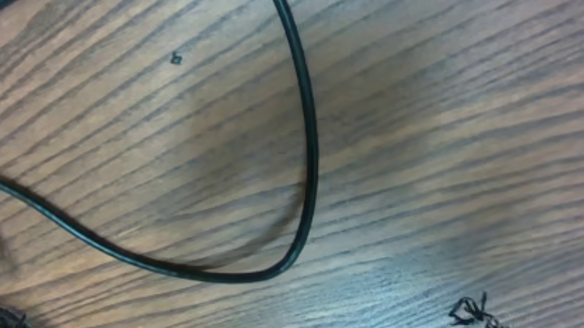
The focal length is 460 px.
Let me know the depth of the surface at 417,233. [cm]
The camera is 19.6 cm from the surface at 417,233.
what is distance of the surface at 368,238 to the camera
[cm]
Depth: 19.9 cm.
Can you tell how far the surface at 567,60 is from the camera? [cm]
Estimated at 17.5 cm.
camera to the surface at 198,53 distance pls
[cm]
Depth: 18.3 cm.
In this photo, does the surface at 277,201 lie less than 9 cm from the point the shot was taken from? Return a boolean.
False
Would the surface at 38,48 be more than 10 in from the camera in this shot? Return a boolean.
False
